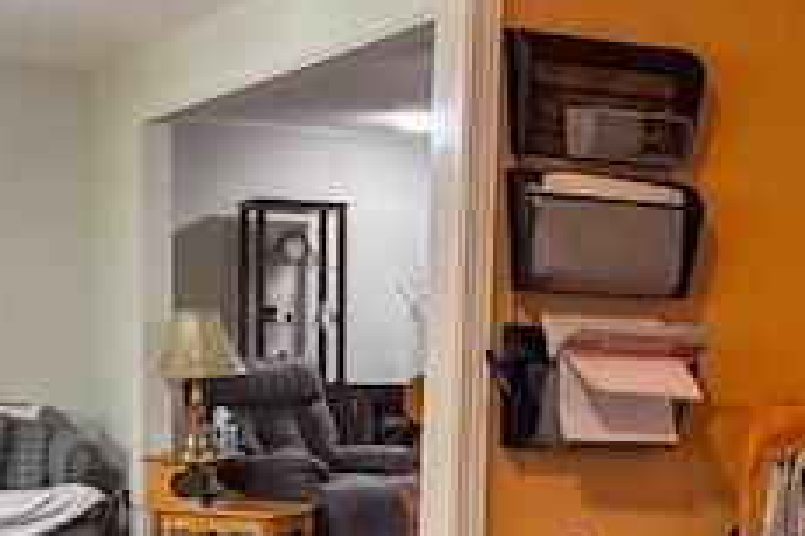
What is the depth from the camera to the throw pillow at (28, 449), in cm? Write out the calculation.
Edge pixels: (26, 416), (24, 490)
Physical span parallel to the image plane ≈ 34.3 cm
Apparent span = sqrt((26 - 24)^2 + (490 - 416)^2) = 74 px
Focal length ≈ 1500 px
Depth = focal length * physical span / apparent span = 1500 * 34.3 / 74 = 695.3 cm
